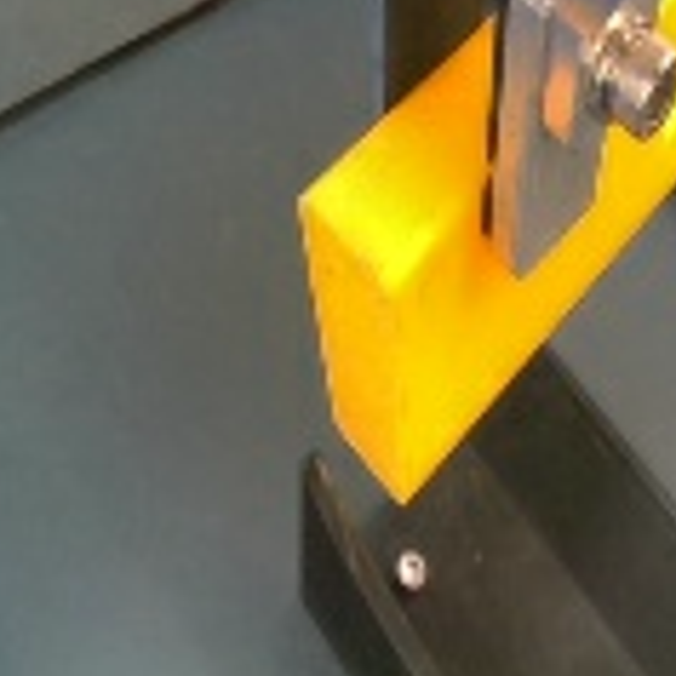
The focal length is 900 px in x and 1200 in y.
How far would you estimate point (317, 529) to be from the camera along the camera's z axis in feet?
0.875

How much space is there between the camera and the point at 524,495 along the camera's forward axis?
325mm

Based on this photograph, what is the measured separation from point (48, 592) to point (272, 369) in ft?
0.330

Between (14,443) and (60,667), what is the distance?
6.8 cm

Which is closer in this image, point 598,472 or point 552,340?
point 598,472

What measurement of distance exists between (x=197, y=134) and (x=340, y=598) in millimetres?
192

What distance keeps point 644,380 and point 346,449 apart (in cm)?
12.5

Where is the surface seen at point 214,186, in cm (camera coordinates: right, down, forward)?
(-5.2, -4.9, 39.4)

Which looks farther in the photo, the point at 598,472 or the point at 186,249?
the point at 186,249

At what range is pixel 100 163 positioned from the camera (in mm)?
396

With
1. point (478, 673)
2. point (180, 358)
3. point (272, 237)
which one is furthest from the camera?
point (272, 237)

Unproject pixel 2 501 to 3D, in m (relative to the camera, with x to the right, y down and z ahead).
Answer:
(-0.118, 0.043, 0.328)

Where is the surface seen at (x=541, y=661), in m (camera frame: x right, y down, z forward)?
(0.070, 0.083, 0.301)

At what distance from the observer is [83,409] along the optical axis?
1.133 feet

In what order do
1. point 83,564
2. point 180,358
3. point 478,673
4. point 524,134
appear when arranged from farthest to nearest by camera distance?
point 180,358 > point 83,564 > point 478,673 > point 524,134

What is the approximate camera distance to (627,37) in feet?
0.350

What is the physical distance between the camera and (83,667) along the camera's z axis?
304 millimetres

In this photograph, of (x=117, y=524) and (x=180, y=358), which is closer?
(x=117, y=524)

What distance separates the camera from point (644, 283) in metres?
0.381

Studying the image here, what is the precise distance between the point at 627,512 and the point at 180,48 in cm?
25.9

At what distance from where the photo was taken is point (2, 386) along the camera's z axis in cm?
34.8

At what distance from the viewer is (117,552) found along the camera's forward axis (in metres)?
0.322
